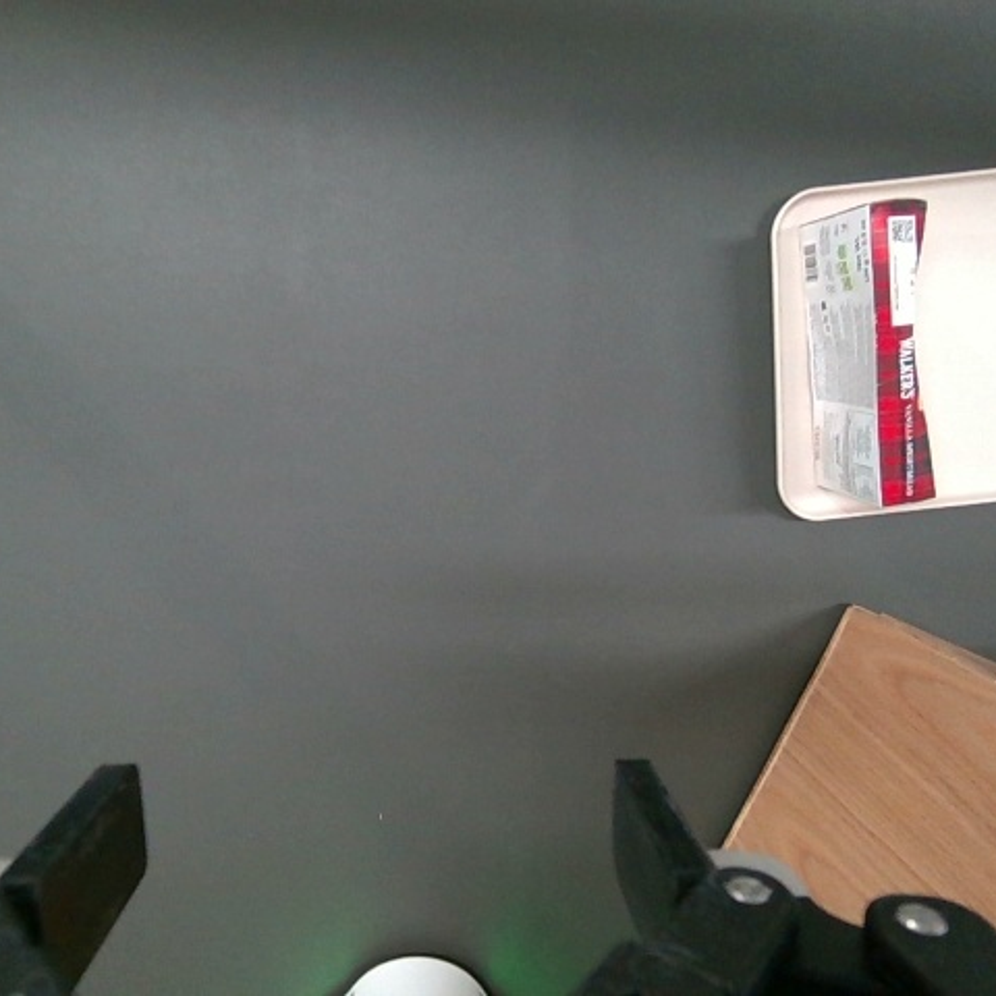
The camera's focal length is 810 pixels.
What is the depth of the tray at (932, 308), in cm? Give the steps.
True span: about 26.5 cm
Opposite edges: (929, 177), (938, 507)
Apparent span = sqrt((938 - 929)^2 + (507 - 177)^2) = 330 px
Depth = focal length * true span / apparent span = 810 * 26.5 / 330 = 65.0 cm
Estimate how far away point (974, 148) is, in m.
0.62
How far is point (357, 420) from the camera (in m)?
0.66
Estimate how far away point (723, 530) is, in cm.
67.8
